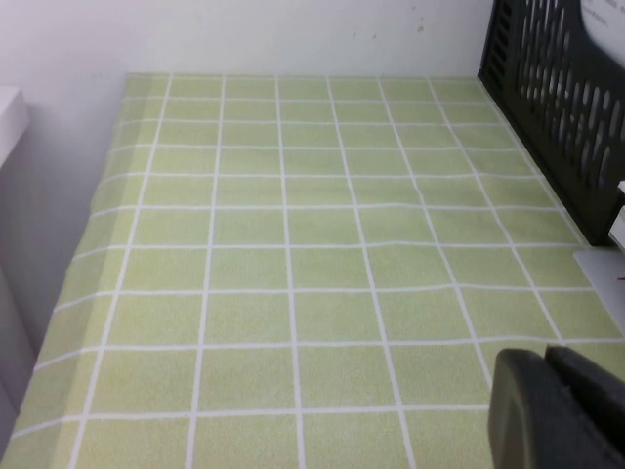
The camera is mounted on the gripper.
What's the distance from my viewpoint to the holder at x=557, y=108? About 460mm
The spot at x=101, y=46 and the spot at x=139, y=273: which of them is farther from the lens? The spot at x=101, y=46
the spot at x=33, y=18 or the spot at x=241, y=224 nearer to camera The spot at x=241, y=224
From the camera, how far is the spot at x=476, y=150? About 497mm
